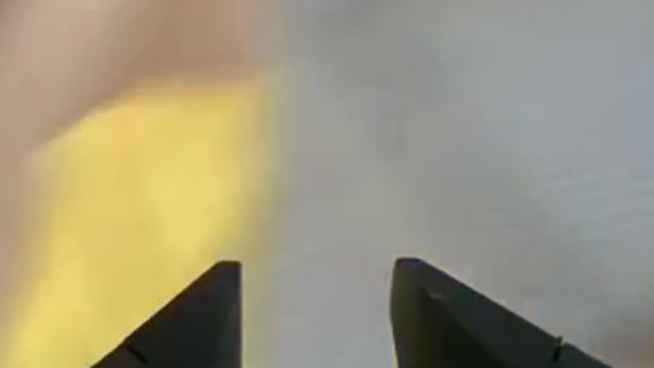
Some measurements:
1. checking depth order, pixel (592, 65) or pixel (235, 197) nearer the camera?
pixel (592, 65)
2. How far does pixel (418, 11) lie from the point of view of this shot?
23.5 cm
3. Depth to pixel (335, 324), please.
24.0 cm
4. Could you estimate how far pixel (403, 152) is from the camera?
23.8 cm
